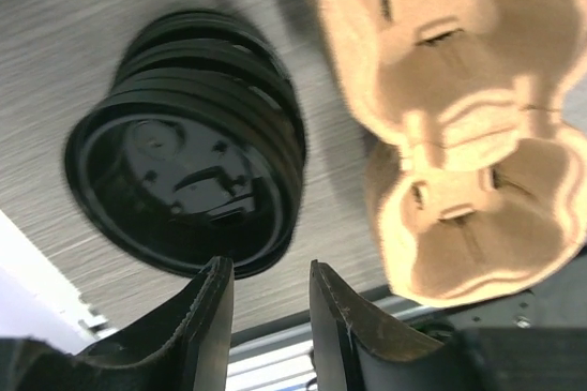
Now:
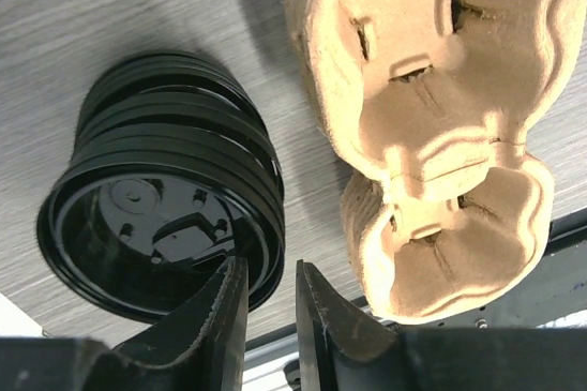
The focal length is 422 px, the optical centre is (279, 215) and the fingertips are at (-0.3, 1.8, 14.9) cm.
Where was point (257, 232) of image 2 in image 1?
[274, 195]
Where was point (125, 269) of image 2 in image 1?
[147, 216]
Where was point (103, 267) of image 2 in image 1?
[126, 210]
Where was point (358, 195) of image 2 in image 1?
[378, 165]
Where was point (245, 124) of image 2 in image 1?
[266, 72]
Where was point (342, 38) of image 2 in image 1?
out of view
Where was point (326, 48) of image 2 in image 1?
out of view
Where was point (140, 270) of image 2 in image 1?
[161, 218]
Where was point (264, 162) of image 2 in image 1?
[285, 117]
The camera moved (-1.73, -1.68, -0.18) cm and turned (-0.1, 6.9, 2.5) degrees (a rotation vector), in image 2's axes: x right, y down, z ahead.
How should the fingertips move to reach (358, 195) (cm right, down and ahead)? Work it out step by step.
Same point in image 1: (378, 165)
Lens distortion: small
With the camera's turn undone = (378, 165) rotated by (0.1, -6.9, -2.5) degrees = (323, 162)
Shift in x = 323 - 358 = -35 px
Pixels from centre = 323 - 279 = 44 px
Depth = (focal length * move right - pixels from centre * move ahead) / shift = (422 * (-1.73) - 44 * (-0.18)) / (-35) = (-730.06 - (-7.92)) / (-35) = -722.14 / (-35) = 20.6 cm
Right of the camera = (x - centre x) * depth / focal length = (358 - 279) * 20.6 / 422 = 3.9 cm
Down from the camera = (y - centre y) * depth / focal length = (195 - 215) * 20.6 / 422 = -1.0 cm
From the fingertips = (right, down, depth) - fingertips = (3.9, -1.0, 20.6) - (-0.3, 1.8, 14.9) = (4.2, -2.8, 5.7) cm
Between the fingers? no
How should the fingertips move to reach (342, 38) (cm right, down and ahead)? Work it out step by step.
Same point in image 1: out of view, so can't triangulate
Depth by eye ~ 15.1 cm
Right of the camera = (x - centre x) * depth / focal length = (342 - 279) * 15.1 / 422 = 2.3 cm
Down from the camera = (y - centre y) * depth / focal length = (38 - 215) * 15.1 / 422 = -6.3 cm
From the fingertips = (right, down, depth) - fingertips = (2.3, -6.3, 15.1) - (-0.3, 1.8, 14.9) = (2.6, -8.1, 0.2) cm
Between the fingers? no
